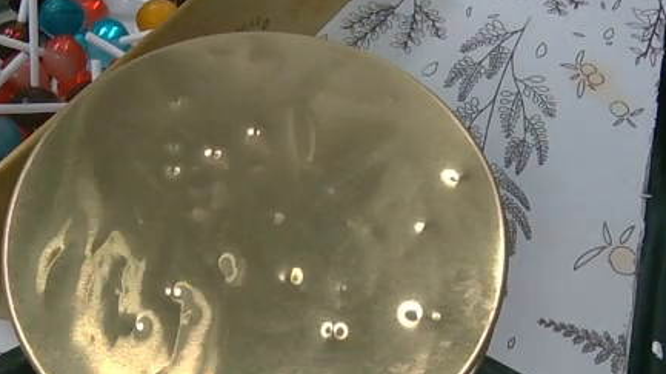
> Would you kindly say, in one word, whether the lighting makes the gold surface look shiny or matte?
Shiny
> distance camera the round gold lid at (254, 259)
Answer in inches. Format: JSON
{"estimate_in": 3.8}
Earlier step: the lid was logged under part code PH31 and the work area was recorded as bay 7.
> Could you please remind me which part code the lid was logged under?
The lid was logged under part code PH31.
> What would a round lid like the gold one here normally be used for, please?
Covering a container
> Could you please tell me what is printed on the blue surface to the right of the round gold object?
The surface is actually white, and it is printed with leafy sprigs and small round fruit or flower shapes.
